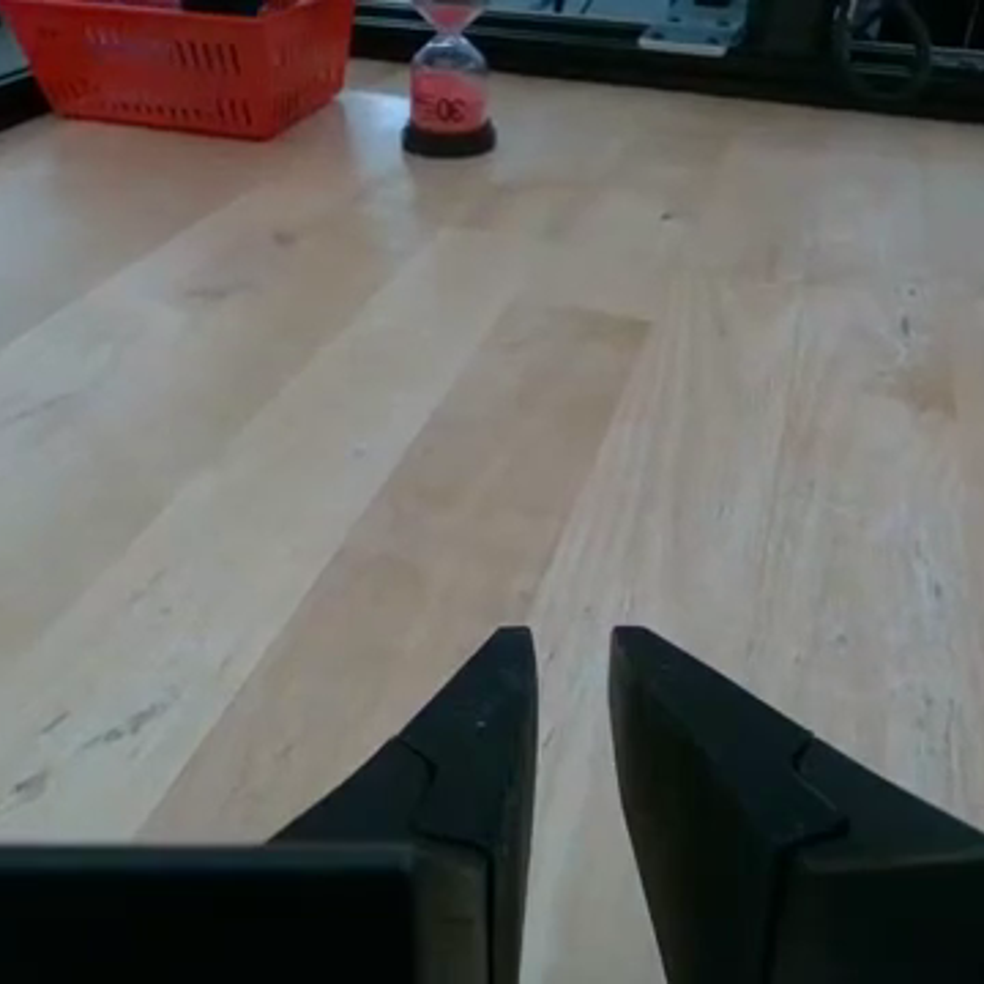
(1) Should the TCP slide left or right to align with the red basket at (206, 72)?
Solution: left
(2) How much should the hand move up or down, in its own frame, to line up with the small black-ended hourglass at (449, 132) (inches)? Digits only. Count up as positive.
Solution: 3.0
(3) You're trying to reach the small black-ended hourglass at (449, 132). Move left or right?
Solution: left
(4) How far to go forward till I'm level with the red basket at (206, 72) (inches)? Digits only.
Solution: 14.2
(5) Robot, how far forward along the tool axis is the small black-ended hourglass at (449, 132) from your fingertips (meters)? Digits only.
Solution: 0.348
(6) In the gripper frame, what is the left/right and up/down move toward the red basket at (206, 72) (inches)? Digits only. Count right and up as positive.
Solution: -5.6, 4.1
